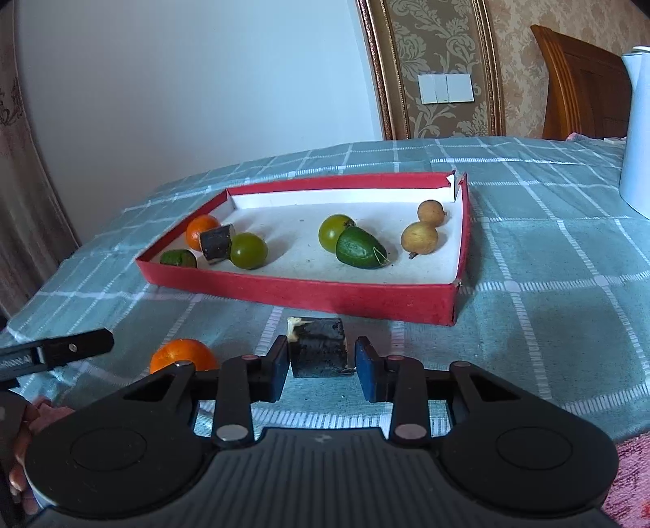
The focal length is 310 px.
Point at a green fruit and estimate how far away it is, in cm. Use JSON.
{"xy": [357, 248], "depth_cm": 23.1}
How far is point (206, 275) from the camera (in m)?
0.234
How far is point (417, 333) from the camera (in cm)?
18.1
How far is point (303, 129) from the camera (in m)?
0.832
